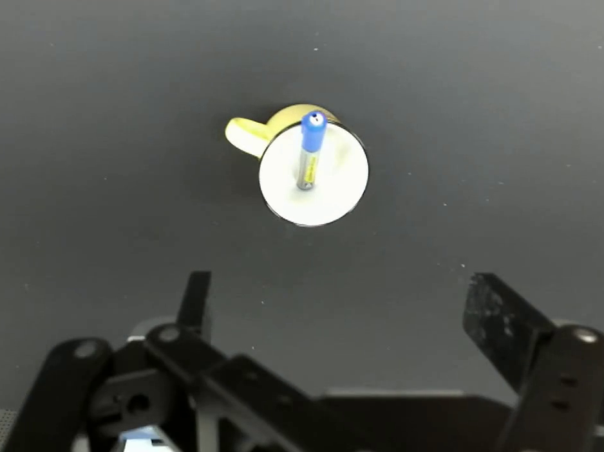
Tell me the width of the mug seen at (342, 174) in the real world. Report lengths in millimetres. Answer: 85mm
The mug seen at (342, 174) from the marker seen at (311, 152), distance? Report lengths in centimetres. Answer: 3.6cm
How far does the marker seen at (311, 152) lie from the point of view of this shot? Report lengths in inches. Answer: 15.3in
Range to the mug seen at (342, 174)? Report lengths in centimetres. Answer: 40.3cm
